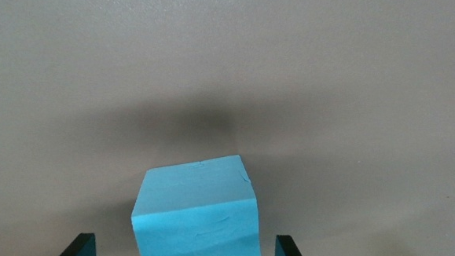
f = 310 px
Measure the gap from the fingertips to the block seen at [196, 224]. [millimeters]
22 mm
